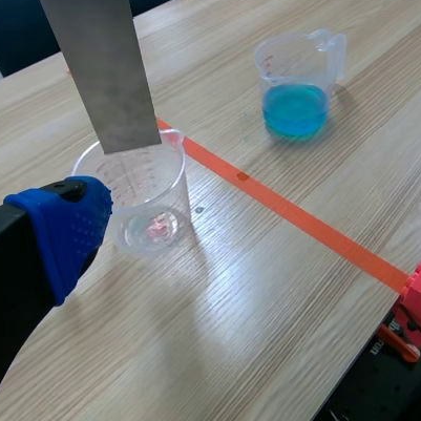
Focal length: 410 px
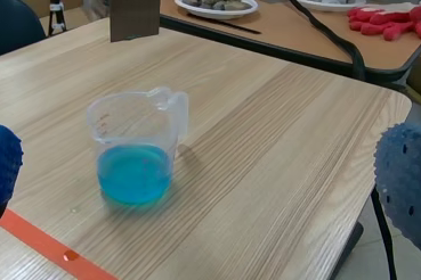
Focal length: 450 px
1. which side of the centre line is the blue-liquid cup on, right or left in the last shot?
left
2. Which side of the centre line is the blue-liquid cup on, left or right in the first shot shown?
right
